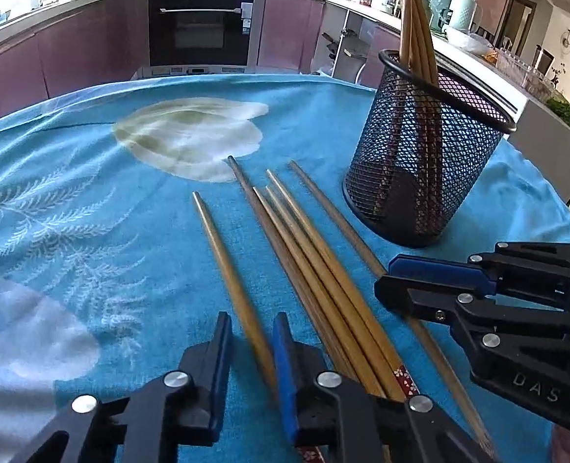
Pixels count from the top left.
Q: Please identify which of the surface at (224, 19) and the surface at (28, 188) is nearest the camera.
A: The surface at (28, 188), it seems.
Q: Which is further into the scene, the surface at (456, 369) or the surface at (450, 58)?
A: Looks like the surface at (450, 58).
Q: Need depth of the surface at (361, 229) from the camera.
A: Roughly 19 cm from the viewpoint.
Q: Estimate the true distance between the surface at (260, 241) and the surface at (361, 229).
A: I get 7 cm.
